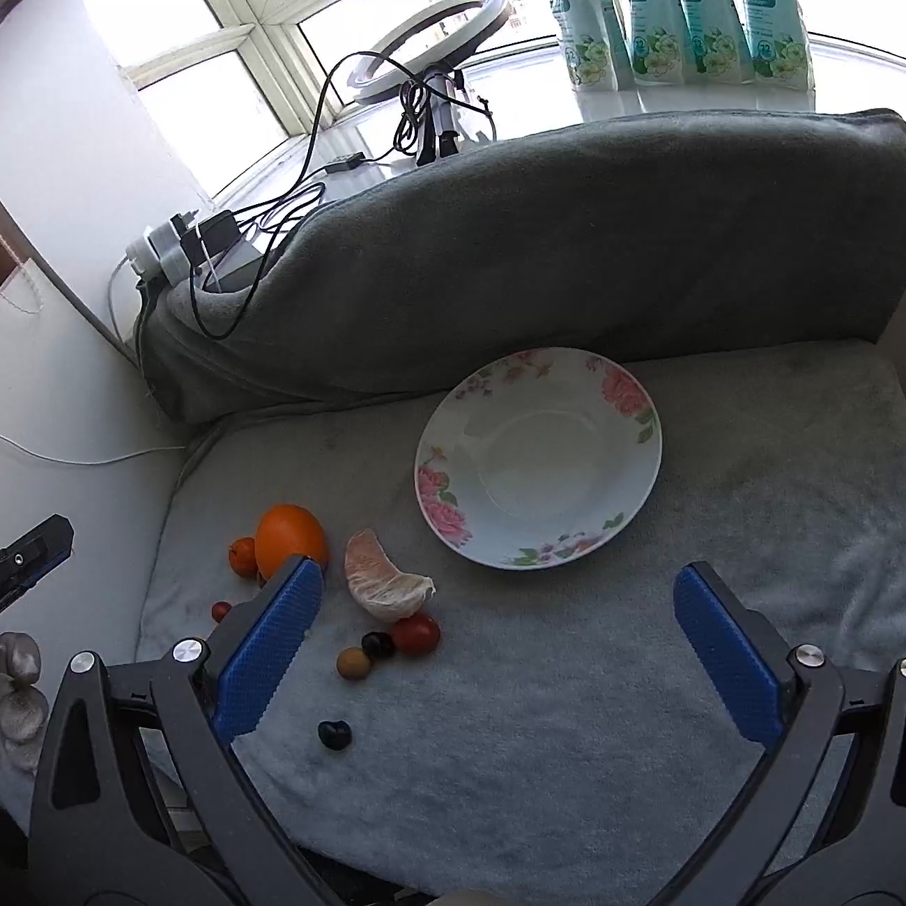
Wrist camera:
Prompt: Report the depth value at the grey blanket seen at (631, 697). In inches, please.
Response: I'd estimate 8.3 inches.

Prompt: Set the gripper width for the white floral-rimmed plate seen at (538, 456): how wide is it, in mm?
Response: Around 178 millimeters across.

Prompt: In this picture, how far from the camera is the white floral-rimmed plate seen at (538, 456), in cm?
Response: It's about 32.1 centimeters away.

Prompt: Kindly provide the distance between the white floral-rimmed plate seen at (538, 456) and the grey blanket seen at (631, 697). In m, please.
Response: I get 0.183 meters.

